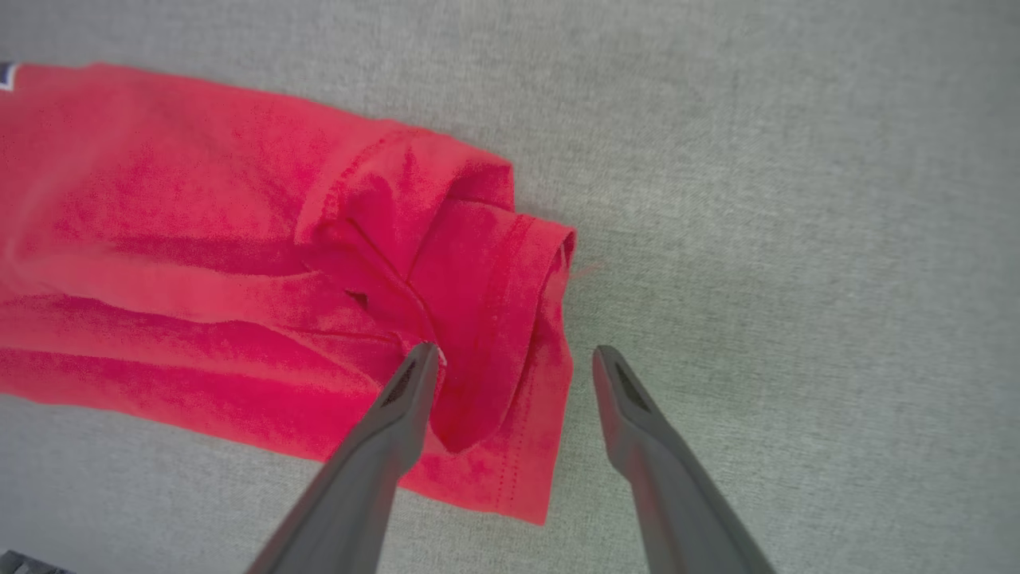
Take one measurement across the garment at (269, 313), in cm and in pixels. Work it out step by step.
Actual span: about 12.2 cm
Edges: (238, 441), (321, 105)
Span in the image = sqrt((321 - 238)^2 + (441 - 105)^2) = 346 px
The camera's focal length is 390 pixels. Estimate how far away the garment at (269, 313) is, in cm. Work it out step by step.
Depth = focal length * actual span / span in the image = 390 * 12.2 / 346 = 13.8 cm
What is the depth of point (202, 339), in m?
0.135
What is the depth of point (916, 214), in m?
0.135
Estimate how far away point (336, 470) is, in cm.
6.7
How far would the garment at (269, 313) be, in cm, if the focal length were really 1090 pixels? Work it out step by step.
Depth = focal length * actual span / span in the image = 1090 * 12.2 / 346 = 38.4 cm
